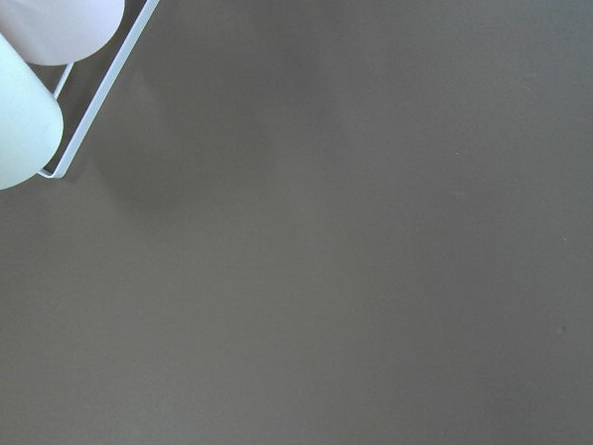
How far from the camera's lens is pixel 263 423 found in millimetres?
334

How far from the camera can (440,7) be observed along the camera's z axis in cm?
34.7

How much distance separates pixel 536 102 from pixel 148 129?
29.1 cm

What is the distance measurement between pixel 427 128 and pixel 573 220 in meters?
0.129

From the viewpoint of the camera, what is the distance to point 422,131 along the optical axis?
0.343m

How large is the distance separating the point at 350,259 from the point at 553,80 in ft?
0.670

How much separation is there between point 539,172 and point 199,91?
261 mm

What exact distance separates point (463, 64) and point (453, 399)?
0.250 m

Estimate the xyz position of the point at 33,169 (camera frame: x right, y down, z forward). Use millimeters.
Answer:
(-150, -30, 264)

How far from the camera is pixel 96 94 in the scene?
1.134 ft

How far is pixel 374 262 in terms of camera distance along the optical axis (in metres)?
0.339

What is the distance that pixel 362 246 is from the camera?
339 millimetres

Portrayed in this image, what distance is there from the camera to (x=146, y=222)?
13.40 inches

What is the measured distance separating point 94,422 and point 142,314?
0.283 ft

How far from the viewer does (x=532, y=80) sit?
1.129 feet

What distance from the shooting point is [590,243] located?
33.9 cm

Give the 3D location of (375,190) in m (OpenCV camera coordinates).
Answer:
(0.059, -0.024, 0.341)

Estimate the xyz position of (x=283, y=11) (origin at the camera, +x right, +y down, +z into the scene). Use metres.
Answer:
(-0.010, -0.159, 0.348)
